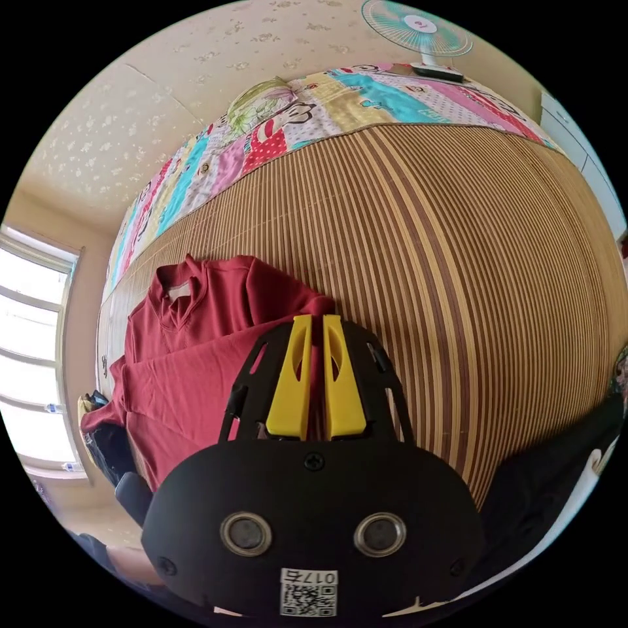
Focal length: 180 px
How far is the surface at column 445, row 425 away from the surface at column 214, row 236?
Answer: 16.1 inches
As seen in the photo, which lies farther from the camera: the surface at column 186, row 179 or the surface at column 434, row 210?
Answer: the surface at column 186, row 179
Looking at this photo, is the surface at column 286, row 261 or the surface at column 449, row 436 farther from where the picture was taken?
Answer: the surface at column 286, row 261
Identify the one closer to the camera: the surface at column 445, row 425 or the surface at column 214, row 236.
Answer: the surface at column 445, row 425
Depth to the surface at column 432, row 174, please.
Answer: 6.3 inches
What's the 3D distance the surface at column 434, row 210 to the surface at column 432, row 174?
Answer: 2.6 inches
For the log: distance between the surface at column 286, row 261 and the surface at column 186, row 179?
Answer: 23.9 inches
